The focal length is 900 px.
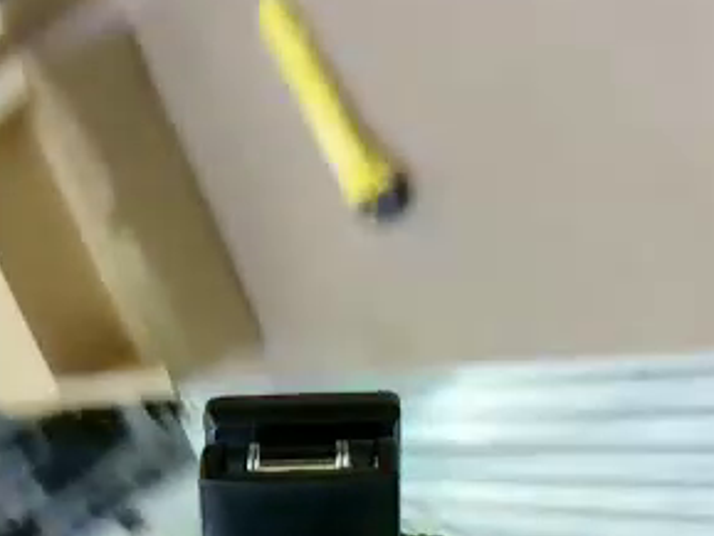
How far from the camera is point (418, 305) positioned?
0.54 metres

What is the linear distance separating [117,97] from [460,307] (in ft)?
0.89

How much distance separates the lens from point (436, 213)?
500mm

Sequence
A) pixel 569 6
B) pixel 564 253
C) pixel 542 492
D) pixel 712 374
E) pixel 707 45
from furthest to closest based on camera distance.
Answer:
pixel 542 492
pixel 712 374
pixel 564 253
pixel 569 6
pixel 707 45

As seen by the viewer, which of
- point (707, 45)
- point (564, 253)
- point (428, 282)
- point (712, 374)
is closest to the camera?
point (707, 45)

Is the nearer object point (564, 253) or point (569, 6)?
point (569, 6)

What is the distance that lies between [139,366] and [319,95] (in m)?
0.36

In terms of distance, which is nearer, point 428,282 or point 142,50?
point 428,282

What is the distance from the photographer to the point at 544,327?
0.48m

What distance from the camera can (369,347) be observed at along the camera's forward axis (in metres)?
0.58

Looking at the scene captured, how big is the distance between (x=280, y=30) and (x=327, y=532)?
0.43 meters

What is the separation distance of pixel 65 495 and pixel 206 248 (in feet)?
6.85

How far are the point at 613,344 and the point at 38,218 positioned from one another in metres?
0.50

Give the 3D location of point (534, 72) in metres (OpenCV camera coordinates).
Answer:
(0.087, -0.095, 0.426)

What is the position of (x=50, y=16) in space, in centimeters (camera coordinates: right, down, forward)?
(-20.6, -17.8, 58.2)

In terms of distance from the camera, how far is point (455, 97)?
1.514ft

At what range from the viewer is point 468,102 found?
45.8 centimetres

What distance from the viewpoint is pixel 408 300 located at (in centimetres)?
54.2

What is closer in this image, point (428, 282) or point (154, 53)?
point (428, 282)

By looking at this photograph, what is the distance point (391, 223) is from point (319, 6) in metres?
0.13

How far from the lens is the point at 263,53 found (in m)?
0.54

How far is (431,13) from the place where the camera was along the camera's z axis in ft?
1.47

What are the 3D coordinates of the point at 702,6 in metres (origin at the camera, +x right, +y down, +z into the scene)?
(0.149, -0.114, 0.358)
